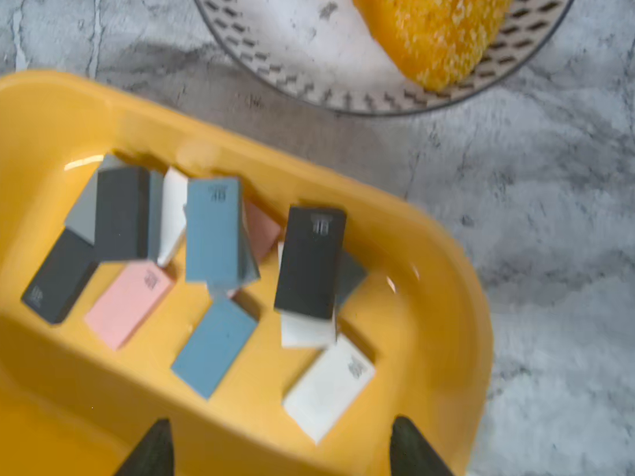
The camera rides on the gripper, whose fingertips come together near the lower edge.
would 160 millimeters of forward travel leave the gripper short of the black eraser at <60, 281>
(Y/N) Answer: N
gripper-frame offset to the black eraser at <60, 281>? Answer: left 123 millimeters, then down 33 millimeters, then forward 113 millimeters
